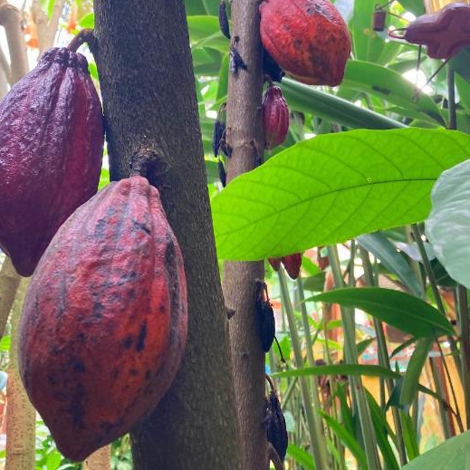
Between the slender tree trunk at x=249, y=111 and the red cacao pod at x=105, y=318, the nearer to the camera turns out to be the red cacao pod.
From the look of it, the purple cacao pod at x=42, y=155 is 783 millimeters from the camera.
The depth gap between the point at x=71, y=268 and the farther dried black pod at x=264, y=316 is 165 millimeters.
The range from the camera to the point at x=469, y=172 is 750 millimeters.
